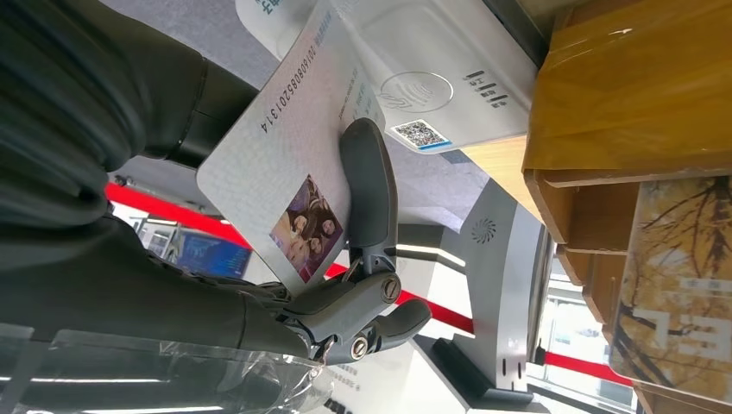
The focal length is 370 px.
What's the range from the camera to the point at (275, 27)?
1. 15cm 2. 24cm 3. 10cm
Answer: 1
From where this photo was taken, how far away is the point at (264, 33)?
1. 16cm 2. 28cm
Answer: 1
